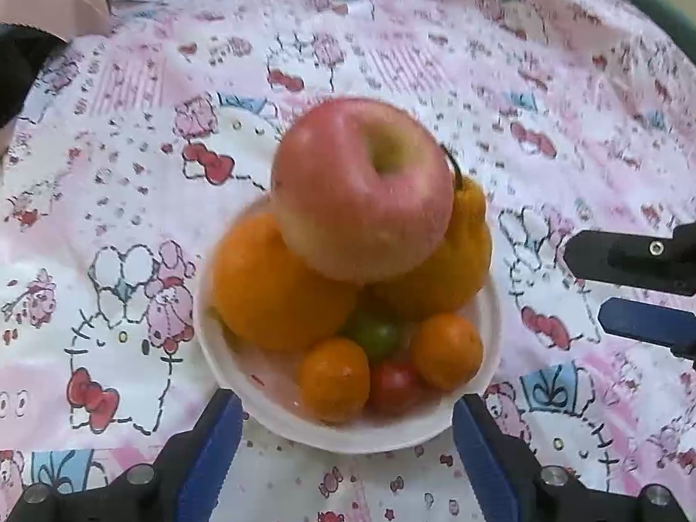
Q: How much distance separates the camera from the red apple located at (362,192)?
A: About 137 mm.
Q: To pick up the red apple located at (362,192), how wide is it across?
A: About 76 mm.
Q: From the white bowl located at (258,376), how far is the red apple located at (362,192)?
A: About 128 mm.
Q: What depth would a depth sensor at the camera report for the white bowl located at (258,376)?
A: About 216 mm.
